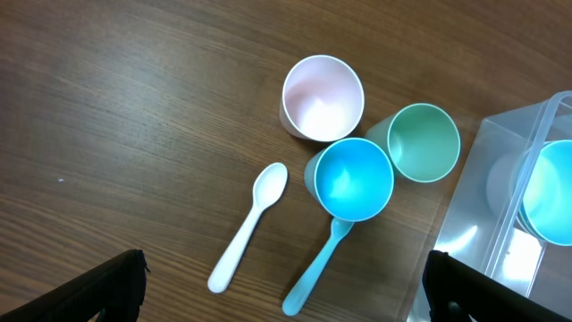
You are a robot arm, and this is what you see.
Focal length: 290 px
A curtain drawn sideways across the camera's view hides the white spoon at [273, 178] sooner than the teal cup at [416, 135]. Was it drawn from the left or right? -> left
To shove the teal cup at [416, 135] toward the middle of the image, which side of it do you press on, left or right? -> right
